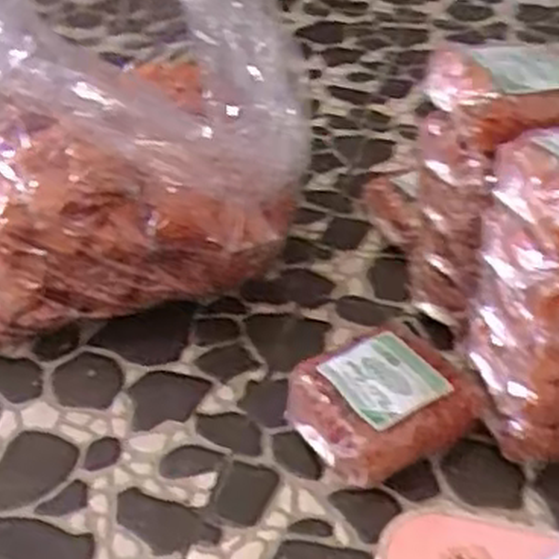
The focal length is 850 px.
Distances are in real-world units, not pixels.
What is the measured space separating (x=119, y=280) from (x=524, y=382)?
0.39 m

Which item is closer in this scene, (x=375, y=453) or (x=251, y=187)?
(x=375, y=453)

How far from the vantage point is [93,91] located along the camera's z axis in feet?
2.40

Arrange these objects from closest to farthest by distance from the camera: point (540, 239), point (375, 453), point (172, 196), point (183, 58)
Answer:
point (540, 239)
point (375, 453)
point (172, 196)
point (183, 58)

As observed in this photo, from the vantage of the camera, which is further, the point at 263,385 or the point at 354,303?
the point at 354,303

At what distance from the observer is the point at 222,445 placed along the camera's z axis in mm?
788

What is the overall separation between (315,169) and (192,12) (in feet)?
0.95

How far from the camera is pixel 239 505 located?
75.0cm

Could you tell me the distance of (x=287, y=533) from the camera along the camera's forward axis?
726 mm

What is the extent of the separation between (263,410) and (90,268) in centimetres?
21.5

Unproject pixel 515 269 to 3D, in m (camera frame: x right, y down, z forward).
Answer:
(0.184, -0.008, 0.661)

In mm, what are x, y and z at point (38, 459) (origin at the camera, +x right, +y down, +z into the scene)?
(-215, 160, 775)

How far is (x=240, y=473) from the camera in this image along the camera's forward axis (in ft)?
2.53

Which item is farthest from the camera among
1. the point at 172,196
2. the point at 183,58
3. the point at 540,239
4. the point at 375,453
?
the point at 183,58

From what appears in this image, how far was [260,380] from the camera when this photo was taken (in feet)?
2.77

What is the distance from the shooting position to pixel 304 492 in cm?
75.4

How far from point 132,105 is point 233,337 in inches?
10.27

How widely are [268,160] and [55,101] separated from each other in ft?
0.65

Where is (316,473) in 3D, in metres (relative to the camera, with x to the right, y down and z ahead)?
(0.033, 0.172, 0.765)

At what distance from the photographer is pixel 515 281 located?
66.7 centimetres

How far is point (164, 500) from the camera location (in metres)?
0.75

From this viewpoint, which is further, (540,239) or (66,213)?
(66,213)

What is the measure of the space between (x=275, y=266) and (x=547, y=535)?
39.6 cm
